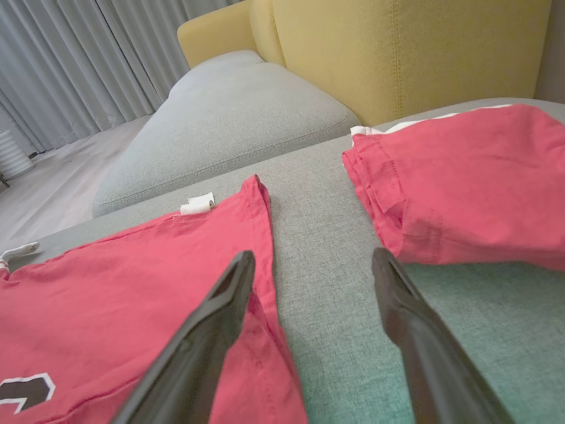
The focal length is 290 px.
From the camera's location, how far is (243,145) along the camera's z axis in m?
0.546

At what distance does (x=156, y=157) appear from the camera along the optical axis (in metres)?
0.588

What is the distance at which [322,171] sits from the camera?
0.288m

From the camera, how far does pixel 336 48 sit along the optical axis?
643mm

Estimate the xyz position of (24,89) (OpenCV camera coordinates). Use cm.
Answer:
(-260.5, -123.3, 315.9)

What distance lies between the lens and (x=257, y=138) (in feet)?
1.805

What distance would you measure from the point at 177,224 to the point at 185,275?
70mm

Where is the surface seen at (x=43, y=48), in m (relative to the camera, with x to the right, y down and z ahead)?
(-2.305, -1.579, 3.031)

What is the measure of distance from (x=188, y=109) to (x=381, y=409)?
0.853m

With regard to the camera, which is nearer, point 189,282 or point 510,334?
point 510,334

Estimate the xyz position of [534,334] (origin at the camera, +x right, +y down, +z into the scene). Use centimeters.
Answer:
(11.0, 5.4, 11.2)

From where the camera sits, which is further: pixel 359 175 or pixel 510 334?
pixel 359 175

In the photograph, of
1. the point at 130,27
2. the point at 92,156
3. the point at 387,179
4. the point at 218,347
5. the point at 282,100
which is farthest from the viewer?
the point at 130,27

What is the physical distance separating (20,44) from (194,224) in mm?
3985

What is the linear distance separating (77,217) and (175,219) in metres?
1.527

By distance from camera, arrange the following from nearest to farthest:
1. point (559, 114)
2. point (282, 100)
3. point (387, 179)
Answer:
point (387, 179) → point (559, 114) → point (282, 100)

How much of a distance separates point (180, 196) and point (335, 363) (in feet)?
0.896

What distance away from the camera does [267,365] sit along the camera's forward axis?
4.69 inches

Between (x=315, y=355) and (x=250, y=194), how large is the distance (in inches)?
5.67

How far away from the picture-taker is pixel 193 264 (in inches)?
8.18

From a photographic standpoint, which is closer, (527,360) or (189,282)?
(527,360)

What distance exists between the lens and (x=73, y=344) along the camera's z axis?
18.0cm

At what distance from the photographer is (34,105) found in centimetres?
324.2
